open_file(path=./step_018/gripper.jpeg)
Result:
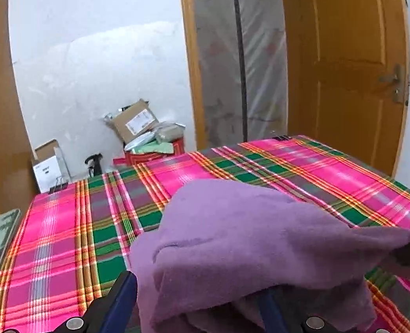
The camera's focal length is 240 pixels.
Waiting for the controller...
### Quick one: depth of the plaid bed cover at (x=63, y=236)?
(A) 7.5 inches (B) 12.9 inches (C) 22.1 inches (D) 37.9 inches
B

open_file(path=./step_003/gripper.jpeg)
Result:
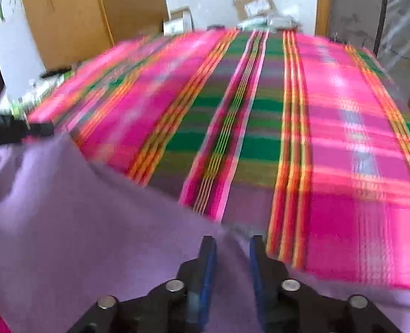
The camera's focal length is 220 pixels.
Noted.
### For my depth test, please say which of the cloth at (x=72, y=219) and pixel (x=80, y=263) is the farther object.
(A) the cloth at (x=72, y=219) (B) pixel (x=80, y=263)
A

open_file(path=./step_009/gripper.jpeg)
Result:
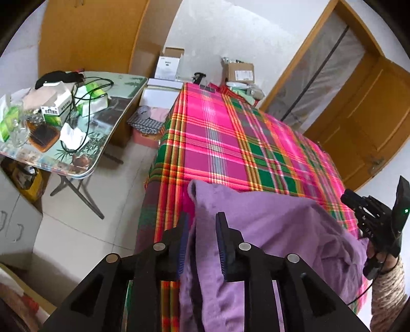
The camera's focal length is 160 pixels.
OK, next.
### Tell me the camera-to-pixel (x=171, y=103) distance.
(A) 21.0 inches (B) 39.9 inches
B

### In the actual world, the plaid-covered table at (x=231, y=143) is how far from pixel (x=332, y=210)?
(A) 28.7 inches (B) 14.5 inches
B

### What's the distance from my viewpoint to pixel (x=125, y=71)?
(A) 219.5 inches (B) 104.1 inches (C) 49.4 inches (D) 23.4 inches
D

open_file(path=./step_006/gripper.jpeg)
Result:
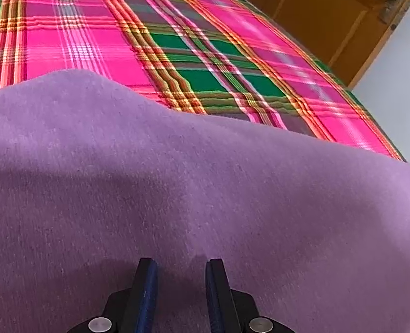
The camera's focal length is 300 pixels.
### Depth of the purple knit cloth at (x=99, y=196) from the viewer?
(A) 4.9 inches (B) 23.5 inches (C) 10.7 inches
A

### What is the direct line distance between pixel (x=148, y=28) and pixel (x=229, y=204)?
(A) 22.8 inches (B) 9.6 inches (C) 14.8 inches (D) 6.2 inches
B

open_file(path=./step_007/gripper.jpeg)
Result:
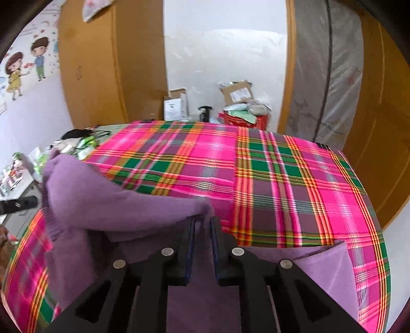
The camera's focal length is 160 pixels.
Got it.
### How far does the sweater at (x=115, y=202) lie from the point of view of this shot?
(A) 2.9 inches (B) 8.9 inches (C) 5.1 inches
C

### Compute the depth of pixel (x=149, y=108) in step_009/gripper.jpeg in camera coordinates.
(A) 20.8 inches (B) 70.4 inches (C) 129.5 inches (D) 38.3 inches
D

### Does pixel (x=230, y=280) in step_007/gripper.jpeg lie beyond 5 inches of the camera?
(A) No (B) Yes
A

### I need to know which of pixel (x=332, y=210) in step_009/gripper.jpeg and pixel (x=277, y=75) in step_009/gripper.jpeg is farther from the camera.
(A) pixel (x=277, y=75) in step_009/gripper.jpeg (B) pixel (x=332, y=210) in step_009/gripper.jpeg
A

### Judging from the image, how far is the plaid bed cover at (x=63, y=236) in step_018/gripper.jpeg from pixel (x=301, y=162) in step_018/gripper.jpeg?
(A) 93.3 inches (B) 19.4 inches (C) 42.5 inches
B

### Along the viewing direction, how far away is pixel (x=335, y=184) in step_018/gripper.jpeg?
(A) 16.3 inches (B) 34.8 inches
A

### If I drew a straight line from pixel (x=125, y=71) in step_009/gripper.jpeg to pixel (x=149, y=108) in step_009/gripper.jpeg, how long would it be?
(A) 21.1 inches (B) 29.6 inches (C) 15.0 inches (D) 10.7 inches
C

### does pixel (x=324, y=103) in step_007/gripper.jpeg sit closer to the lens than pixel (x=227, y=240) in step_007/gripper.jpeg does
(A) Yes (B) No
B

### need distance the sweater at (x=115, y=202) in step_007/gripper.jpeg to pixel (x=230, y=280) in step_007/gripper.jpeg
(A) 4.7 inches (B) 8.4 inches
A

